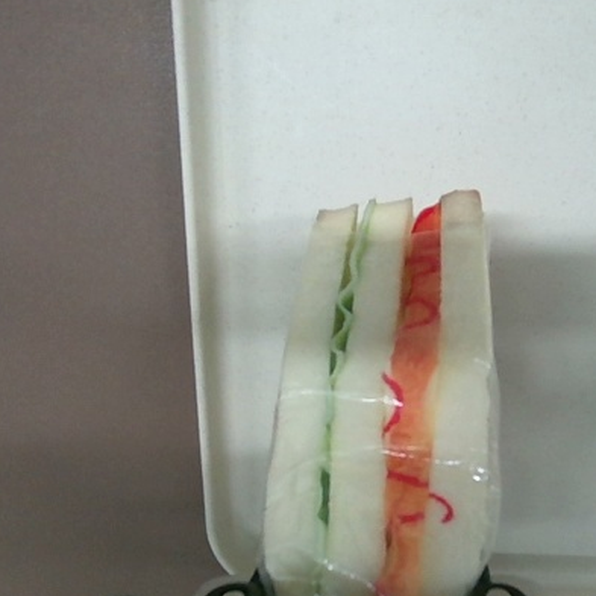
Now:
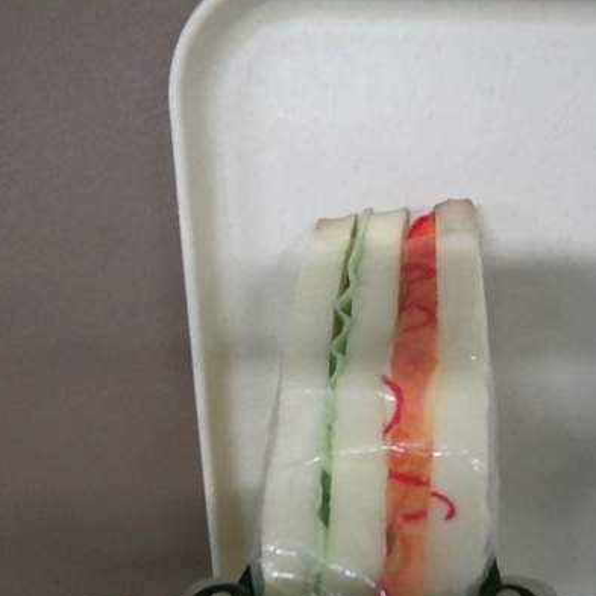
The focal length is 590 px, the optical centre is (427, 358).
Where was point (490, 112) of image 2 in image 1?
out of view
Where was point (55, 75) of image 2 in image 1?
out of view
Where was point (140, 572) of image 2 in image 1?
[129, 406]
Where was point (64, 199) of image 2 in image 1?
[62, 37]
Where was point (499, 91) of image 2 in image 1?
out of view
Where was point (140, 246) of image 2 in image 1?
[135, 88]
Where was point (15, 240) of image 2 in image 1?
[15, 76]
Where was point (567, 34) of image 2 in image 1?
out of view
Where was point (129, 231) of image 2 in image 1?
[125, 73]
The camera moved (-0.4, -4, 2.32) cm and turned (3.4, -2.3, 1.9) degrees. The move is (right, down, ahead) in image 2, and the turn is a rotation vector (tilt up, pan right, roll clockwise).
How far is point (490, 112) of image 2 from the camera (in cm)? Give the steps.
Match in image 1: out of view, so can't triangulate
Estimated depth ≈ 16.7 cm
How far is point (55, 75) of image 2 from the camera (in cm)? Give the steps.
Match in image 1: out of view, so can't triangulate
Estimated depth ≈ 16.6 cm
